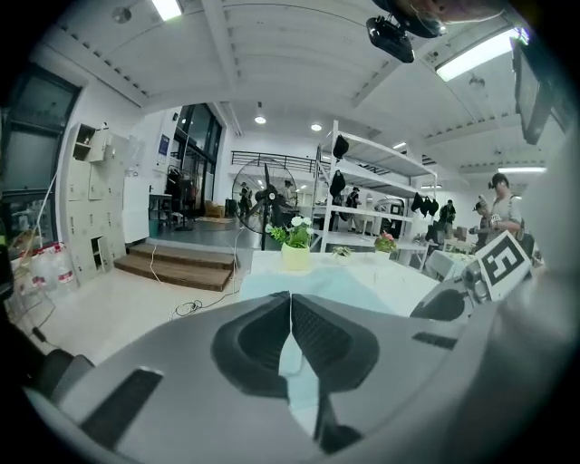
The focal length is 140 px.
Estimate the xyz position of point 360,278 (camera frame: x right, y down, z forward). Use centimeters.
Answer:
(24.1, 17.1, 42.2)

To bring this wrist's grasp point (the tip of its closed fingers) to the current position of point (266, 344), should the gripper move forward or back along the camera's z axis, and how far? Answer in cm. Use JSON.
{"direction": "back", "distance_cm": 3.8}

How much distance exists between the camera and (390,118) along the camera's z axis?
5.719 feet

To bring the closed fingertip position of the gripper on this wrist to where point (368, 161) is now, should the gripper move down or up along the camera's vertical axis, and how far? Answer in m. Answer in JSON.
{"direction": "up", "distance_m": 1.145}

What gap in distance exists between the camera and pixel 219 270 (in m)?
1.602

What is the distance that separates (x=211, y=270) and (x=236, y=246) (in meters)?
0.579

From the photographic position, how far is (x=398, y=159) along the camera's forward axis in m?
1.516

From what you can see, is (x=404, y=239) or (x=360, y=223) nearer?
(x=404, y=239)

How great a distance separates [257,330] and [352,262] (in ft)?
1.960

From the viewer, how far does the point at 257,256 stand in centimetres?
54.4

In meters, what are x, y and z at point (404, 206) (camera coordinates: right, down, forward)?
(2.303, -0.455, 2.254)

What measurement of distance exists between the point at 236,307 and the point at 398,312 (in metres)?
0.371

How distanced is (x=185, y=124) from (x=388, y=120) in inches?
209.15

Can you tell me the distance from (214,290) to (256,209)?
39.10 inches

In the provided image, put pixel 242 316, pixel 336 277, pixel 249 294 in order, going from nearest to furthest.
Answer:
pixel 242 316 < pixel 249 294 < pixel 336 277

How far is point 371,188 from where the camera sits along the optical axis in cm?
200.6

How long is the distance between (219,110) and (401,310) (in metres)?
6.972

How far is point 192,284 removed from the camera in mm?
1268

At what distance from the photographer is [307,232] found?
1.538 ft

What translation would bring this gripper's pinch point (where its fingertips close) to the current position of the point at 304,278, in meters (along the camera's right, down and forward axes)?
(0.038, 0.099, 0.291)

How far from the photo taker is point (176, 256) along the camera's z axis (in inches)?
60.11

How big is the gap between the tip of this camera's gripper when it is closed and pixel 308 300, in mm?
19

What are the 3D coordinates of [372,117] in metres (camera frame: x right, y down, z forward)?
(1.452, -1.951, 1.771)

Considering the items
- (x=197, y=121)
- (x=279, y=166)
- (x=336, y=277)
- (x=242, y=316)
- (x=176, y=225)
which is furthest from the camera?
(x=197, y=121)

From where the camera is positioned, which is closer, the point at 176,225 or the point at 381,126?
the point at 381,126

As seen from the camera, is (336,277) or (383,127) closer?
(336,277)

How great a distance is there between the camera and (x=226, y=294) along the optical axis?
130.5cm
